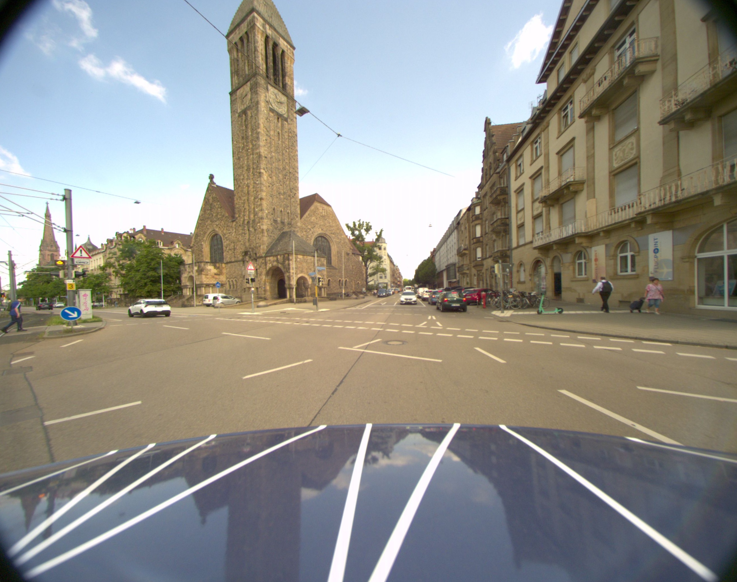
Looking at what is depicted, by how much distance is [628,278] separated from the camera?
1395 centimetres

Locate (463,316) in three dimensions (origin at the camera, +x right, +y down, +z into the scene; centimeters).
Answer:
(626, 168, 1706)

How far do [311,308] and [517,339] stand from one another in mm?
20873

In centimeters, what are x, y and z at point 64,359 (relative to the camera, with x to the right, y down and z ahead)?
(-849, 191, 725)

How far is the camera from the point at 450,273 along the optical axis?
2662 inches

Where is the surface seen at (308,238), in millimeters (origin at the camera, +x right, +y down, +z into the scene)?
(-10768, -9192, 46249)

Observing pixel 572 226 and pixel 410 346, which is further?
pixel 572 226

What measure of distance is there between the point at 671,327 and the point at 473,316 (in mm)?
8466

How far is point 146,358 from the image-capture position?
7.18 meters

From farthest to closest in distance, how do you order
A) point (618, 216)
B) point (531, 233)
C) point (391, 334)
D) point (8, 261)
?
point (8, 261) > point (531, 233) > point (618, 216) > point (391, 334)

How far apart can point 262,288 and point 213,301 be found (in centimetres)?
628

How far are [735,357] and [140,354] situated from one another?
1571 centimetres

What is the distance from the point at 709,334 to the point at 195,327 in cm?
2119

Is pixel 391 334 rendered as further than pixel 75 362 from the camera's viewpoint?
Yes

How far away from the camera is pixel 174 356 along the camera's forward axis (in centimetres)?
724

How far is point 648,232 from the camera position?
12.5 m

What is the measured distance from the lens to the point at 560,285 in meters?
20.9

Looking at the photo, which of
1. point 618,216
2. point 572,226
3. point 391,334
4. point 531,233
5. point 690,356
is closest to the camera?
point 690,356

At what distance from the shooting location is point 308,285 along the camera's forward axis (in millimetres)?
36812

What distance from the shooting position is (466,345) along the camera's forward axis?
27.3 ft

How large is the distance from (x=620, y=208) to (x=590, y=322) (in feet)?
24.7

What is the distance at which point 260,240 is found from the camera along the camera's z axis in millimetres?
37290

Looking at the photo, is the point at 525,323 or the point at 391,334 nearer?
the point at 391,334
